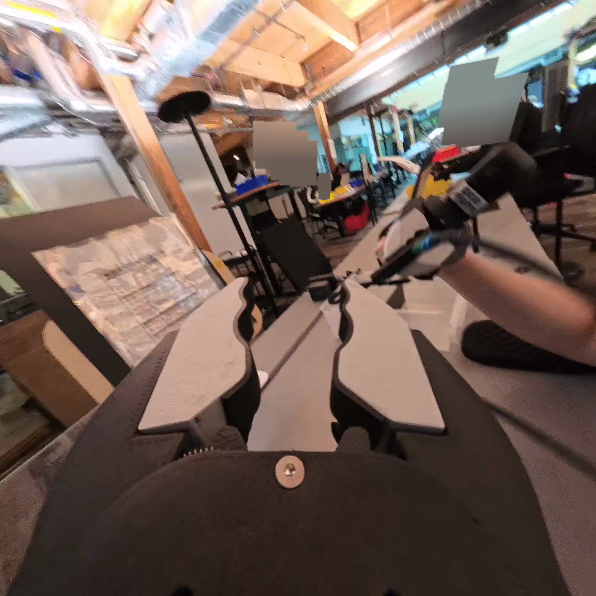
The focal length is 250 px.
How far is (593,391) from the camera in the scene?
35.0 centimetres

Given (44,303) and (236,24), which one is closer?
(44,303)

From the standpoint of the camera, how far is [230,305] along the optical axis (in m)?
0.105

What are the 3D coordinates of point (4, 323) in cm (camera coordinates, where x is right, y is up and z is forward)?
(-538.2, -46.4, 459.0)

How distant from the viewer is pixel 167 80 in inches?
107.00

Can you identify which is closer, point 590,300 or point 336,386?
point 336,386

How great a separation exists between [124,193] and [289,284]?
2.780m

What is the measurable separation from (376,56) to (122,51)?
4.358 metres

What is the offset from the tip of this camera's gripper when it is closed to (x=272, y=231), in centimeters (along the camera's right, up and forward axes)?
(-12.5, 32.2, 109.3)

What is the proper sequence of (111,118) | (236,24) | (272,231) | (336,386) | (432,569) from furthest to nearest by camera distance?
(111,118) > (236,24) > (272,231) > (336,386) > (432,569)

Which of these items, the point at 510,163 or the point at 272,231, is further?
the point at 272,231

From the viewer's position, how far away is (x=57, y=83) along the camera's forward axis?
2.270 m

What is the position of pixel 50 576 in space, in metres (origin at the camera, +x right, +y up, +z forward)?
(-0.040, -0.045, 0.040)

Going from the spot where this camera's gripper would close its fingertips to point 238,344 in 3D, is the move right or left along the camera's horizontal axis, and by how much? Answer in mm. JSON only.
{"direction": "left", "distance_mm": 20}

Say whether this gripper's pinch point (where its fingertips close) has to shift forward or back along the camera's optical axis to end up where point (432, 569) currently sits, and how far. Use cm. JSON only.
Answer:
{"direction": "back", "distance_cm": 10.5}

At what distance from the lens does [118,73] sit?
2282 millimetres

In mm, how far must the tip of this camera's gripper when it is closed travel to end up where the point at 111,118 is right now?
3788

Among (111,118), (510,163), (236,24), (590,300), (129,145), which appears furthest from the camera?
(129,145)

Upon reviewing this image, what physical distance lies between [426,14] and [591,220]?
435.0cm

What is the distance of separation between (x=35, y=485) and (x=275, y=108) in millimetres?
5999

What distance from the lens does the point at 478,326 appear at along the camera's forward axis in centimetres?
51.0

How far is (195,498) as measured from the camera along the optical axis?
4.6 centimetres

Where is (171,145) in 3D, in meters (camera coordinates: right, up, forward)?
(-2.482, 3.007, 4.918)

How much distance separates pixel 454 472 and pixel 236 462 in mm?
46

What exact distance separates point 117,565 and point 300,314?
0.843 m

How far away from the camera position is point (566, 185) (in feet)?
5.281

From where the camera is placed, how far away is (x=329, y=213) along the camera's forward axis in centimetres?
484.4
